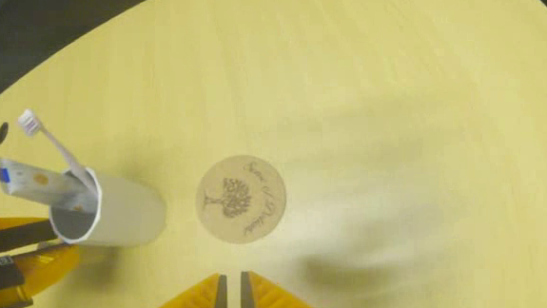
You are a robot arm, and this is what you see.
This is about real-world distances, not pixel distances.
Euclidean distance point x=191, y=162 to point x=336, y=298	22 centimeters.
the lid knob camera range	No lid knob in view.
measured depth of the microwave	Not visible.
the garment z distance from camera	Can't see any garment.
point x=393, y=16 to point x=290, y=236 straight line	32 centimeters.
the cup distance from viewpoint	24 centimeters.
